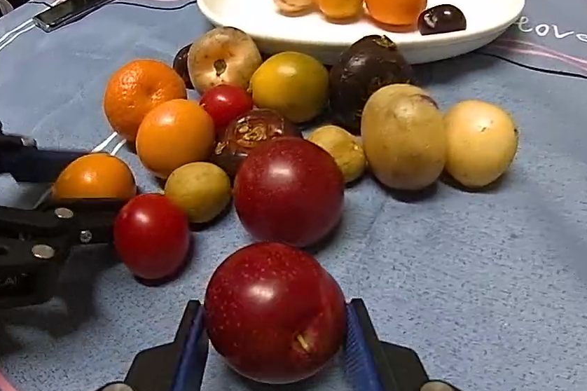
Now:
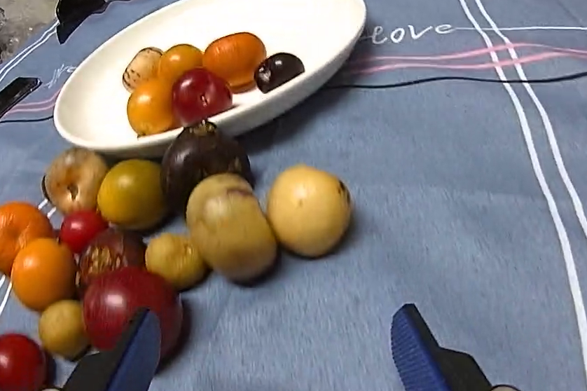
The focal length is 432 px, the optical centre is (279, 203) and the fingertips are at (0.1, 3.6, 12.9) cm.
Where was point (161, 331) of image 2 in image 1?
[325, 213]
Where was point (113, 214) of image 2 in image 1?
[270, 97]
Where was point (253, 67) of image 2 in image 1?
[416, 11]
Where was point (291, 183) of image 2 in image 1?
[473, 111]
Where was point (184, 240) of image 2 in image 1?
[352, 137]
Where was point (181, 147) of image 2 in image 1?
[358, 53]
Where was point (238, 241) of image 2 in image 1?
[422, 145]
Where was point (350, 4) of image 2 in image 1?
out of view
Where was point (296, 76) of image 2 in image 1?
[460, 30]
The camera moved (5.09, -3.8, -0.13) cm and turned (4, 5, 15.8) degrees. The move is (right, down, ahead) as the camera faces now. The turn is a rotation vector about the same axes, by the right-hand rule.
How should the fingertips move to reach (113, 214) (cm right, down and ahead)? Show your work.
Match in image 1: (270, 97)
Lens distortion: too large to triangulate
Depth by eye ≈ 21.4 cm
Right of the camera ≈ -8.6 cm
Down from the camera ≈ 0.6 cm
From the fingertips = (right, down, depth) - fingertips = (-8.6, 0.6, 21.4) - (0.1, 3.6, 12.9) = (-8.7, -3.0, 8.5) cm
If I closed now, would that point be between the fingertips? no
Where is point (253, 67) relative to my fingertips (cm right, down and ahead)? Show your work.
Match in image 1: (416, 11)
Lens distortion: too large to triangulate
Depth by eye ≈ 28.0 cm
Right of the camera ≈ -1.7 cm
Down from the camera ≈ -9.1 cm
From the fingertips = (right, down, depth) - fingertips = (-1.7, -9.1, 28.0) - (0.1, 3.6, 12.9) = (-1.8, -12.7, 15.1) cm
If I closed now, would that point be between the fingertips? no
